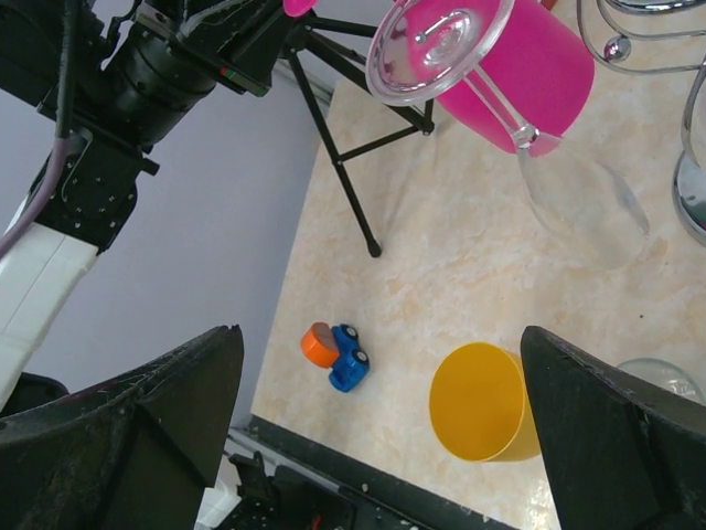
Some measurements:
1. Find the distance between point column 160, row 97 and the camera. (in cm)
33.0 cm
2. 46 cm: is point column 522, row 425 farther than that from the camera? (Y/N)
N
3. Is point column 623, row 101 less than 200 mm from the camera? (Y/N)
N
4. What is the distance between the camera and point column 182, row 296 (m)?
0.887 m
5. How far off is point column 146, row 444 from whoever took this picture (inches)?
3.6 in
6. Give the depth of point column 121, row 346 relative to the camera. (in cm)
82.4 cm
